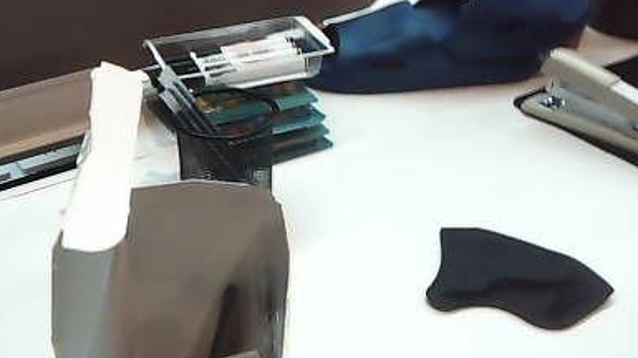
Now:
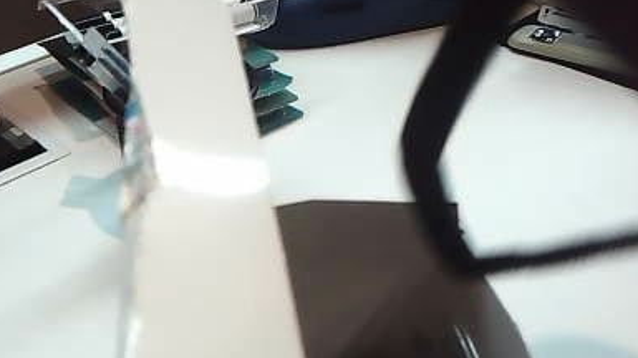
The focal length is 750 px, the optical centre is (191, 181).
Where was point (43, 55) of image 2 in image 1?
[146, 79]
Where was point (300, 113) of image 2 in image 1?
[331, 144]
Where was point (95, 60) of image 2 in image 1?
[165, 89]
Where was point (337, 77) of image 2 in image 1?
[370, 120]
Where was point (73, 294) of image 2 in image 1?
hidden
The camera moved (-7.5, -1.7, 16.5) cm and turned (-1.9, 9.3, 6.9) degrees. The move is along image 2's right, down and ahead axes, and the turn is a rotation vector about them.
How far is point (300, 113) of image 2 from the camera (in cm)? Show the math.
Match in image 1: (331, 144)
Lens distortion: small
Without the rotation = (331, 144) rotated by (1.9, -9.3, -6.9) degrees = (201, 111)
Parallax in x = 201 - 300 = -99 px
Pixels from centre = 201 - 191 = 10 px
Depth = (focal length × move right - pixels from centre × move ahead) / parallax = (750 × (-7.5) - 10 × 16.5) / (-99) = (-5625 - 165) / (-99) = -5790 / (-99) = 58.5 cm
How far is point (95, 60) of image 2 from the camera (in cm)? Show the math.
Match in image 1: (165, 89)
Lens distortion: small
Without the rotation = (165, 89) rotated by (1.9, -9.3, -6.9) degrees = (28, 73)
Parallax in x = 28 - 95 = -67 px
Pixels from centre = 28 - 191 = -163 px
Depth = (focal length × move right - pixels from centre × move ahead) / parallax = (750 × (-7.5) - (-163) × 16.5) / (-67) = (-5625 - (-2689.5)) / (-67) = -2935.5 / (-67) = 43.8 cm
